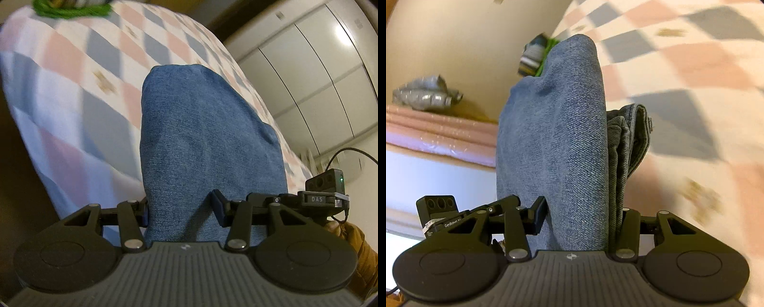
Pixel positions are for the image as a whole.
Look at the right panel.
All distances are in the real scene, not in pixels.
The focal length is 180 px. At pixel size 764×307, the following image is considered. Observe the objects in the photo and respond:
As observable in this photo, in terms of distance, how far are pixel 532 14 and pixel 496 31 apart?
378 mm

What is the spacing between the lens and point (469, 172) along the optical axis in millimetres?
1170

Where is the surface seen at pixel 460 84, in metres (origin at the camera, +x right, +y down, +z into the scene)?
(-1.109, -0.691, 1.426)

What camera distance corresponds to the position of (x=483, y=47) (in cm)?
133.1

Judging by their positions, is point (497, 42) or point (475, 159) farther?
point (497, 42)

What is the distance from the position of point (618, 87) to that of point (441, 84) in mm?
1378

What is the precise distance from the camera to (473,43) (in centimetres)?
126.2

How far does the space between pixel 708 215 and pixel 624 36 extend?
1.522 ft

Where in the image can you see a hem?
[637,141]

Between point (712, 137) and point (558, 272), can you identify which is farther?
point (712, 137)

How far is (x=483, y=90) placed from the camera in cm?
157.1

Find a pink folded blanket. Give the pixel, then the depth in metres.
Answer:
[434, 136], 0.981 metres

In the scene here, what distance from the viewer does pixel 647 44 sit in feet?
1.13

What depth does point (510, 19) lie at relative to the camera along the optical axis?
50.38 inches

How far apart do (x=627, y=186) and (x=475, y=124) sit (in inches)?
53.33

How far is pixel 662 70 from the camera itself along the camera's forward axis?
0.990 ft

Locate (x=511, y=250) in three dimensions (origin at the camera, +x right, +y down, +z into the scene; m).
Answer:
(-0.024, 0.036, 0.057)

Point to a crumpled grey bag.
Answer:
(424, 96)

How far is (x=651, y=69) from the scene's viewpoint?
1.070 feet
